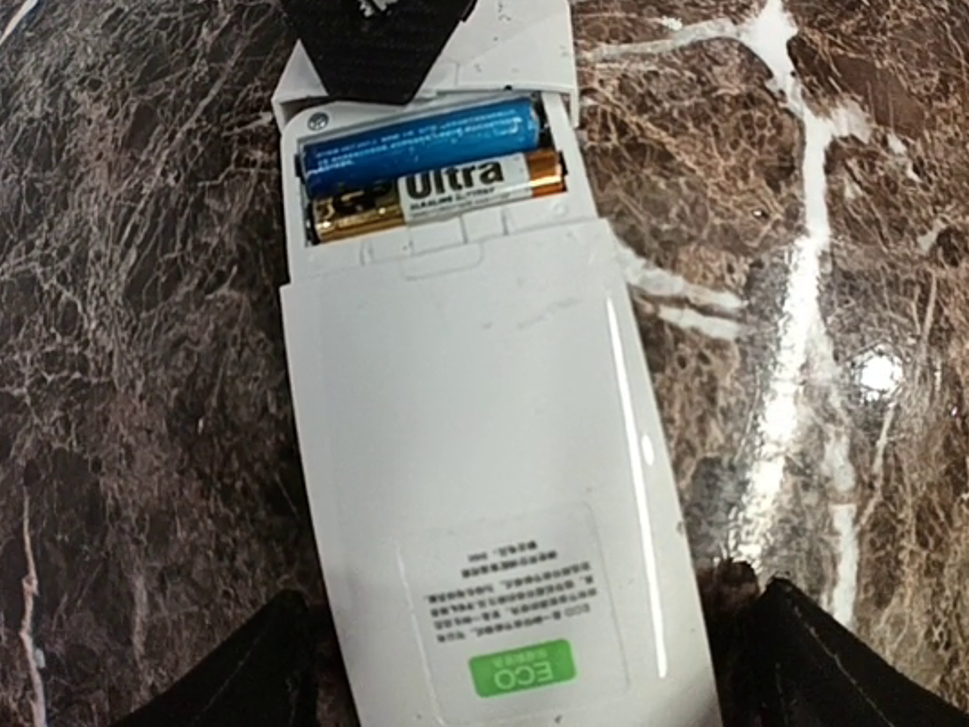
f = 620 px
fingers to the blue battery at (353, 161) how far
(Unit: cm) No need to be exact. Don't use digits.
eight centimetres
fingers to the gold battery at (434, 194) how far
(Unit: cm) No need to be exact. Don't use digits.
seven centimetres
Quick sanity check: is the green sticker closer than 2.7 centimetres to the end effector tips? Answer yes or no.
yes
